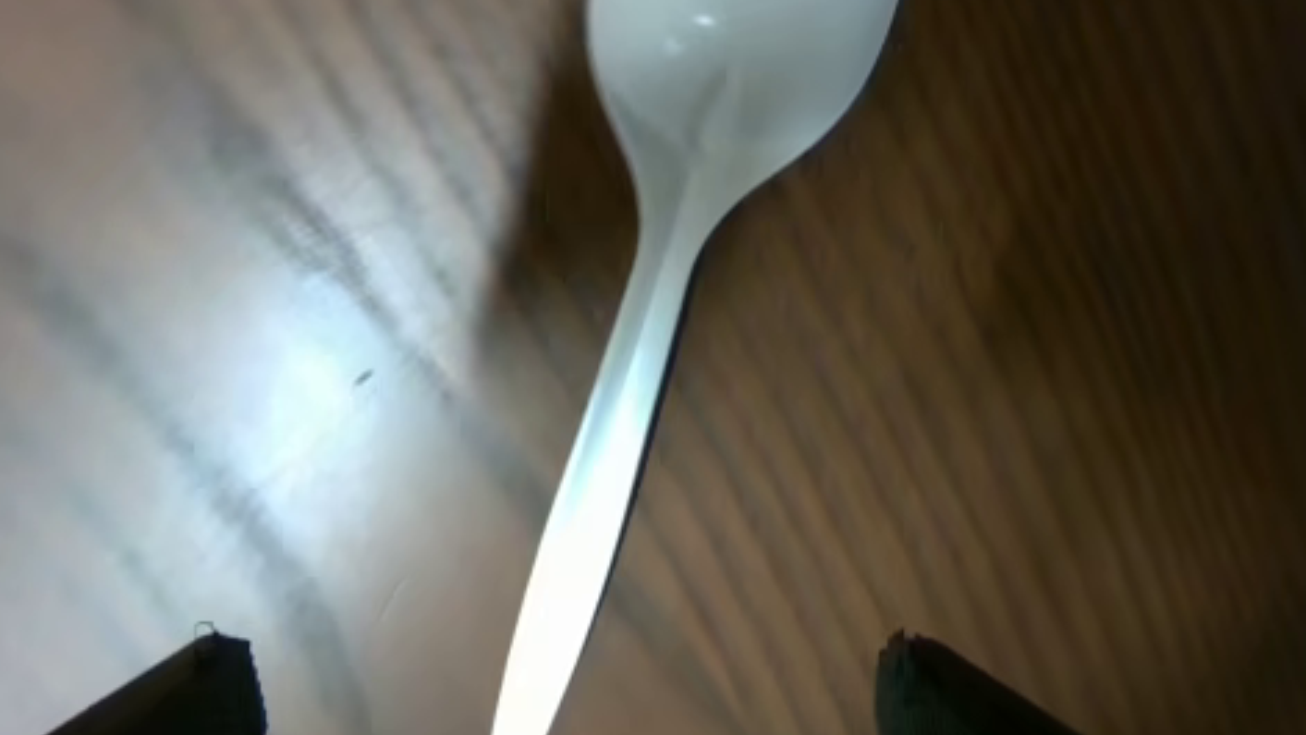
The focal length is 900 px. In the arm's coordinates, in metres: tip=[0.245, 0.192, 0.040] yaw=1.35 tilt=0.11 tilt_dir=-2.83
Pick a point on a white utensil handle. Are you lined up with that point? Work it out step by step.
White utensil handle: at (589, 514)
Where the gripper would land: (567, 475)
Error right in the picture: about 0.004 m
Error up in the picture: about -0.007 m
Picture right, in the arm's axes = (cos(yaw), sin(yaw)) = (cos(1.35), sin(1.35)) = (0.219, 0.976)
Picture up, in the arm's axes = (-sin(yaw), cos(yaw)) = (-0.976, 0.219)
Move = error right * picture right + error up * picture up = 0.004 * (0.219, 0.976) + (-0.007) * (-0.976, 0.219) = (0.008, 0.002) m
Goal = tip + move = (0.245, 0.192) + (0.008, 0.002) = (0.253, 0.194) m
Distance to move = sqrt(0.008^2 + 0.002^2) = 0.008 m
Lined up (within 0.02 m)? 0.008 < 0.02, so yes
